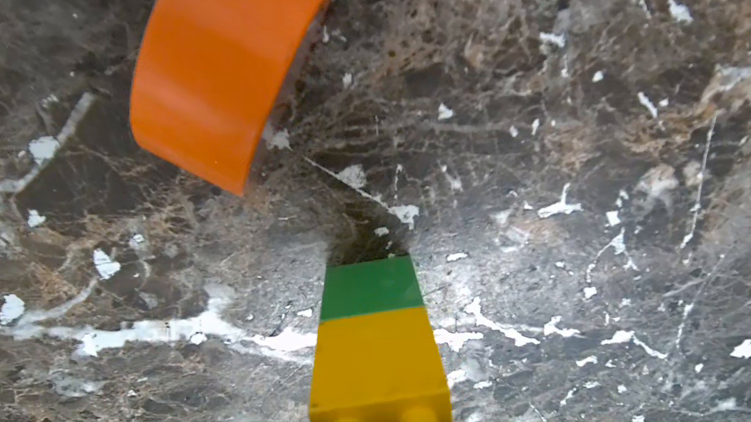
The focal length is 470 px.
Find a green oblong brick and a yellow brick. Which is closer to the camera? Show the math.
Green oblong brick: pixel (375, 286), depth ≈ 15.1 cm
Yellow brick: pixel (379, 379), depth ≈ 11.1 cm
Compare the depths: 11.1 < 15.1
Closer: yellow brick
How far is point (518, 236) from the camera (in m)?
0.173
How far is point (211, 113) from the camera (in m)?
0.114
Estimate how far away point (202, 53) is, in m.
0.109
